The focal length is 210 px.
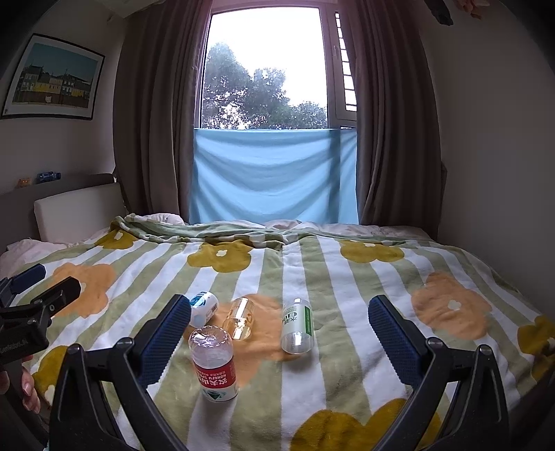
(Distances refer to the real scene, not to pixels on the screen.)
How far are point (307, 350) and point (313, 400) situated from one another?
0.109m

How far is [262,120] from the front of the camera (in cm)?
122.3

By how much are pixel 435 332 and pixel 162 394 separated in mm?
565

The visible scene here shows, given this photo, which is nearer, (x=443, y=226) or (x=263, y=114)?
(x=443, y=226)

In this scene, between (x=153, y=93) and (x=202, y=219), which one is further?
(x=202, y=219)

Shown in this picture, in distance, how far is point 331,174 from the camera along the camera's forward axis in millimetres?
1292

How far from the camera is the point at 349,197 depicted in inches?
51.54

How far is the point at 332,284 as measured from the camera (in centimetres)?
58.6

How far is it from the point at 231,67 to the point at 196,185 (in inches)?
34.31

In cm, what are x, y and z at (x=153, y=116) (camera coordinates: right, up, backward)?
(-73.8, 71.8, -95.5)

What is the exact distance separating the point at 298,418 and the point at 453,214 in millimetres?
1255

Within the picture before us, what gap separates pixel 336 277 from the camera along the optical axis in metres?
0.606

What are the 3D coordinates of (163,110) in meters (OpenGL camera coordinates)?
(-0.665, 0.738, -0.951)

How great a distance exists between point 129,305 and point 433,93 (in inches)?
69.49

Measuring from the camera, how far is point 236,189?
4.290 feet

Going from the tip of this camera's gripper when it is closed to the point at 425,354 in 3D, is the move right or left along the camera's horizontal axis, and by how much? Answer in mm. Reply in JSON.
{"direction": "right", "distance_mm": 53}

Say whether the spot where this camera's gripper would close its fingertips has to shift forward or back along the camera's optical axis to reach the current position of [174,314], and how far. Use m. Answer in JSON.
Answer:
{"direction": "back", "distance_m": 0.041}

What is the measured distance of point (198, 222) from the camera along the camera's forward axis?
137.4cm

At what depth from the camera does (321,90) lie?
1147 millimetres

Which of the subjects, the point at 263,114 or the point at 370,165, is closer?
the point at 370,165

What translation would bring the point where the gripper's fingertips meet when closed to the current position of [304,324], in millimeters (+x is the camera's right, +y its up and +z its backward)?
(46, -121, -233)

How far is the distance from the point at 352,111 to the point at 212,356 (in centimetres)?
143.6

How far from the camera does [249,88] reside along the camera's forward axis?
1.145 m

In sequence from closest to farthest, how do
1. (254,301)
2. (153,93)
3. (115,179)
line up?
(254,301), (153,93), (115,179)

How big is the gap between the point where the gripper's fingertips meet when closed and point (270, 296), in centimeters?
44.8

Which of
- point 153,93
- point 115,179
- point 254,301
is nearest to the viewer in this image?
point 254,301

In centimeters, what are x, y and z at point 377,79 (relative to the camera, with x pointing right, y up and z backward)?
(57.5, 91.1, -88.4)
